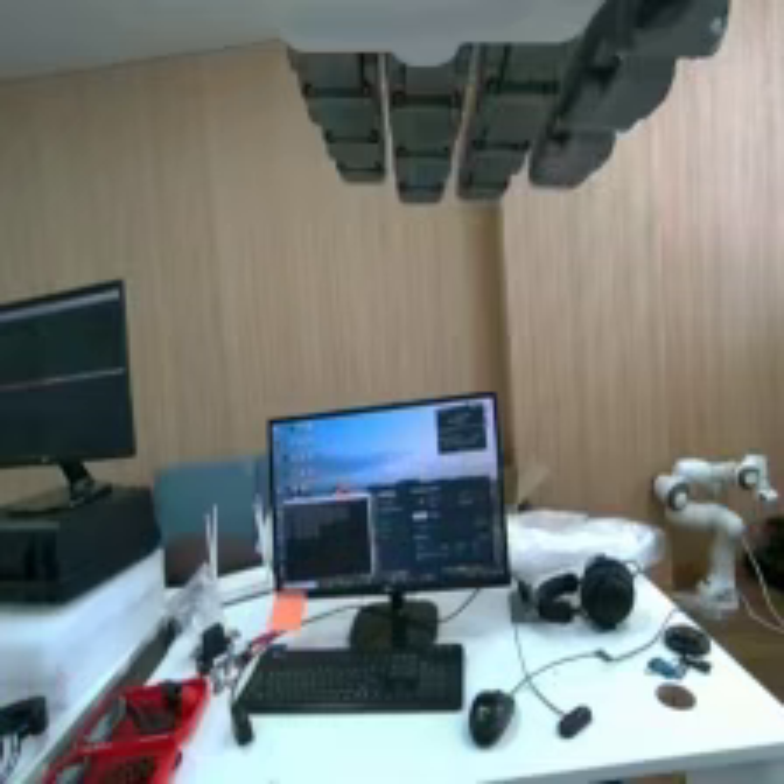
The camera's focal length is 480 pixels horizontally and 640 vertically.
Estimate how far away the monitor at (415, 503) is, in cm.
112.1
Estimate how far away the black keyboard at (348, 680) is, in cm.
97.4
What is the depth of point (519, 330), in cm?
256.0
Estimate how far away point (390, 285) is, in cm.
283.1
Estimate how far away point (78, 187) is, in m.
2.81
